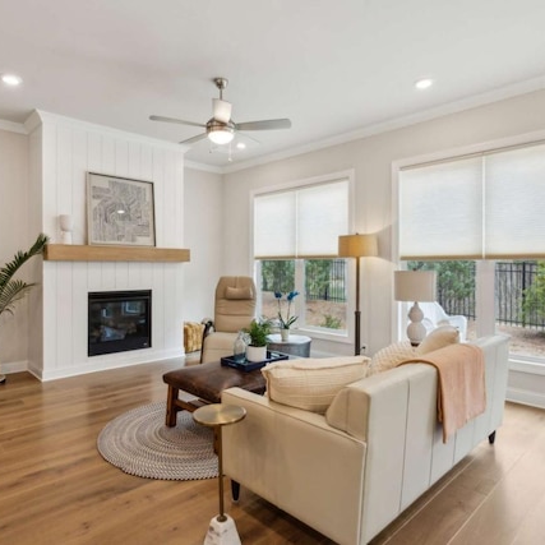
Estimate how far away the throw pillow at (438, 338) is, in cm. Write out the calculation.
Opposite edges: (416, 348), (459, 332)
Real span ≈ 27.9 cm
Apparent span = √((459 − 416)² + (348 − 332)²) = 46 px
Focal length ≈ 400 px
Distance = focal length × real span / apparent span = 400 × 27.9 / 46 = 242.6 cm
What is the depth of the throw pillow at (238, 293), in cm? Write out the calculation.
Opposite edges: (224, 292), (252, 295)
Real span ≈ 35.1 cm
Apparent span = √((252 − 224)² + (295 − 292)²) = 28 px
Distance = focal length × real span / apparent span = 400 × 35.1 / 28 = 501.4 cm
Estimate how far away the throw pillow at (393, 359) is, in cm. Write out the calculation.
Opposite edges: (370, 370), (415, 347)
Real span ≈ 30.3 cm
Apparent span = √((415 − 370)² + (370 − 347)²) = 51 px
Distance = focal length × real span / apparent span = 400 × 30.3 / 51 = 237.6 cm
